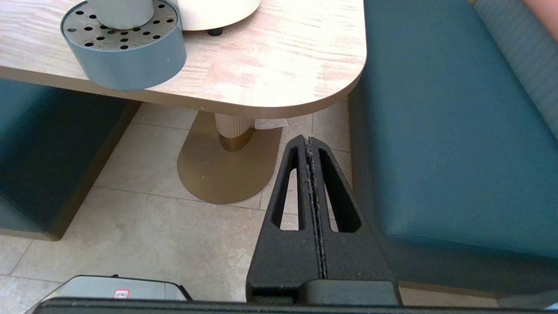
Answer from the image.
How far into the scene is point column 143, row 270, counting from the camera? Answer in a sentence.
The depth of point column 143, row 270 is 0.858 m.

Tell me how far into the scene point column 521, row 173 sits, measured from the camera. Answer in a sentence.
The distance from the camera to point column 521, row 173 is 0.688 m.

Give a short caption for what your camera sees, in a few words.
Gripper near a booth table

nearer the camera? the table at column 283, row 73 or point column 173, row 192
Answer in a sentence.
Of the table at column 283, row 73 and point column 173, row 192, the lower depth value goes to the table at column 283, row 73.

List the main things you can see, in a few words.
Wooden table, blue-green bench seats, tiled floor, round blue-grey holed object, black gripper

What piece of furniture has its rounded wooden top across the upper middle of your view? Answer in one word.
Table

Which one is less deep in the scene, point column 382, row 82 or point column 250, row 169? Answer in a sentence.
Point column 382, row 82 and point column 250, row 169 differ in depth, and the closer of them is point column 382, row 82.

